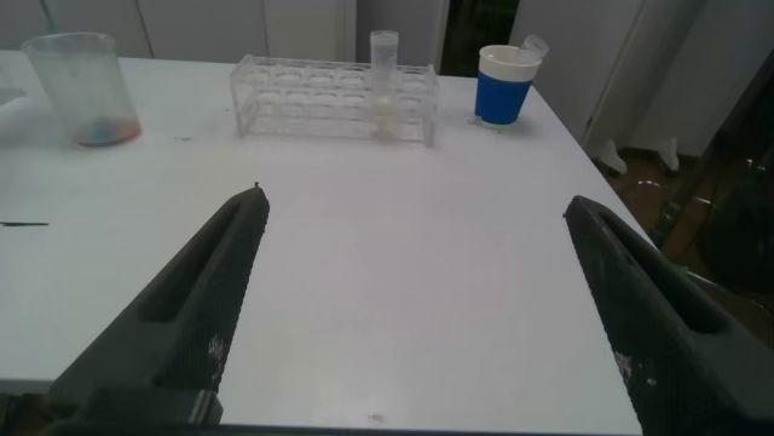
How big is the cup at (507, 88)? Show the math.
Physical span ≈ 10.2 cm
Edges: (505, 126), (511, 46)
Span in the image = √((511 - 505)² + (126 - 46)²) = 80 px
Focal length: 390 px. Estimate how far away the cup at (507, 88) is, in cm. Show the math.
Depth = focal length × physical span / span in the image = 390 × 10.2 / 80 = 49.7 cm
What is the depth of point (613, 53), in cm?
142.9
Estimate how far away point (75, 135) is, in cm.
43.1
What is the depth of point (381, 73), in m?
0.458
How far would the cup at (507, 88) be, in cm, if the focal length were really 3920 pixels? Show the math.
Depth = focal length × physical span / span in the image = 3920 × 10.2 / 80 = 499.8 cm
